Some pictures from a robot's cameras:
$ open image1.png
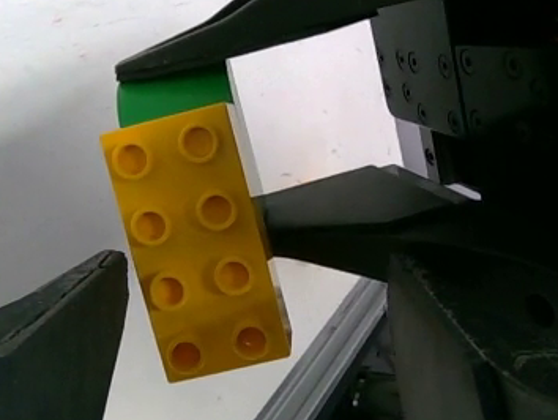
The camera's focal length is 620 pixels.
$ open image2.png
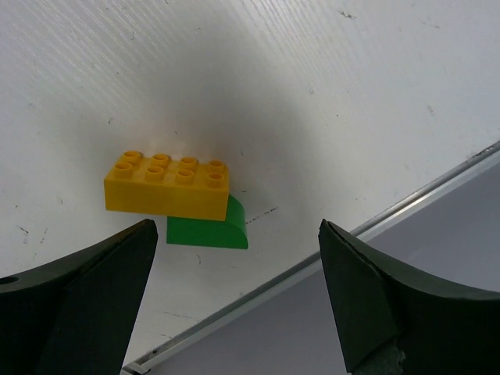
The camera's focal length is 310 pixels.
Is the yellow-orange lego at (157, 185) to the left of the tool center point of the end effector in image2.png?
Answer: Yes
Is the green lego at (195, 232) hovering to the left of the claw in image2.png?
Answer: Yes
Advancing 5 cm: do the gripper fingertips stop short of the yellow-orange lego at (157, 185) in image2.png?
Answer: No
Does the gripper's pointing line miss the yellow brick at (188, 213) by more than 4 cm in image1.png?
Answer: No
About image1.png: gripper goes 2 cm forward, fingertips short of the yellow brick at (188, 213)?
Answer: No
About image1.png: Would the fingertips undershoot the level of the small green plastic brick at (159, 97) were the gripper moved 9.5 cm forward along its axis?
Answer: No
